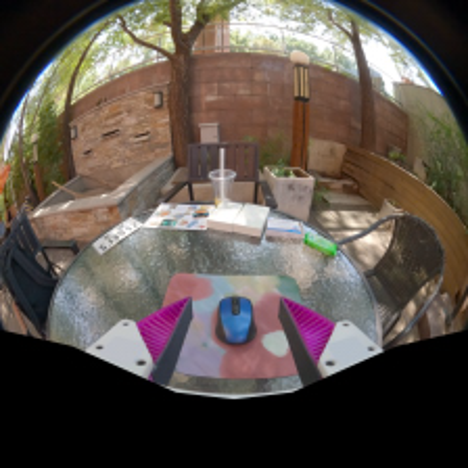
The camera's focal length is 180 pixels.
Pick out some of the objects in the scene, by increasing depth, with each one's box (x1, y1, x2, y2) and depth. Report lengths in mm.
- colorful mouse pad: [163, 274, 301, 378]; 233 mm
- blue computer mouse: [215, 297, 257, 345]; 257 mm
- green plastic object: [303, 232, 336, 257]; 443 mm
- clear plastic cup: [209, 169, 236, 207]; 545 mm
- colorful printed paper: [144, 205, 215, 230]; 571 mm
- brown slatted chair: [159, 142, 278, 209]; 1138 mm
- wooden lamp post: [290, 50, 309, 169]; 1675 mm
- stone planter: [263, 167, 315, 221]; 1736 mm
- stone planter: [307, 138, 347, 180]; 2995 mm

